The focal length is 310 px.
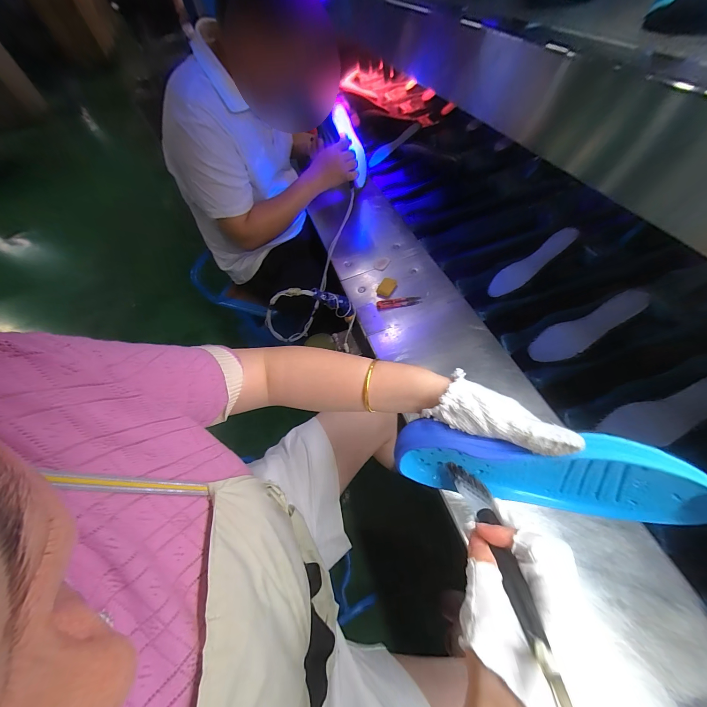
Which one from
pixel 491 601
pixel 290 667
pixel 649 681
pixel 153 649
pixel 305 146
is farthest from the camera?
pixel 305 146

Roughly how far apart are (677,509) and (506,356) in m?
0.375

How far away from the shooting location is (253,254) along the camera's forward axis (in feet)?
3.127

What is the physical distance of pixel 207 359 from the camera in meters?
0.291

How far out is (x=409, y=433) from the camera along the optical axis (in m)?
0.310

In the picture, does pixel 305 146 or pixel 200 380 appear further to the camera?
pixel 305 146

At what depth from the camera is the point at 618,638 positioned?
36.9 cm

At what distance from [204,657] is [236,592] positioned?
0.118ft

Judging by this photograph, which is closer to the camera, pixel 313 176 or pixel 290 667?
pixel 290 667

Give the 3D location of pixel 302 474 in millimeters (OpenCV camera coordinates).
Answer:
(-85, 203, 515)

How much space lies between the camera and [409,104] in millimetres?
1575

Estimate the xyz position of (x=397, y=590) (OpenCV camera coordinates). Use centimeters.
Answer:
(13.1, 70.1, 90.9)

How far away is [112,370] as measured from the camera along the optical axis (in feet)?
0.708

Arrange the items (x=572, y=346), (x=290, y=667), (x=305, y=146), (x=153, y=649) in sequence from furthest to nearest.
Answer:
(x=305, y=146) → (x=572, y=346) → (x=290, y=667) → (x=153, y=649)

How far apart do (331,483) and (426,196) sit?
931 millimetres

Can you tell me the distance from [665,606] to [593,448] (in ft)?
1.108

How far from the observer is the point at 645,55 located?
312mm

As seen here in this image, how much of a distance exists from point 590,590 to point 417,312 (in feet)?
1.725

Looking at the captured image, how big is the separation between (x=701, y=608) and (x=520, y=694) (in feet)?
1.324

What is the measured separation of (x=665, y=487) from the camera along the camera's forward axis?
24.1cm

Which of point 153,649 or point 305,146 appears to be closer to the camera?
point 153,649

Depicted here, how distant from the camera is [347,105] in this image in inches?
57.99

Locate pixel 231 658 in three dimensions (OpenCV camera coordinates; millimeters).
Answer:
(-76, 190, 192)
